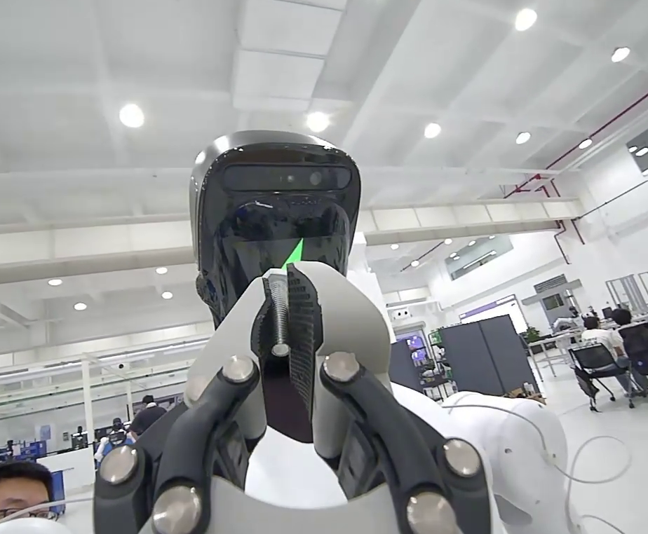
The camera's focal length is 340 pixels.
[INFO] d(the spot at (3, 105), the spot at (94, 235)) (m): 2.02
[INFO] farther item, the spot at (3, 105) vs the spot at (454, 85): spot at (454, 85)
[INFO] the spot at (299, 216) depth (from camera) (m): 0.31
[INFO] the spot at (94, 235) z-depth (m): 4.89
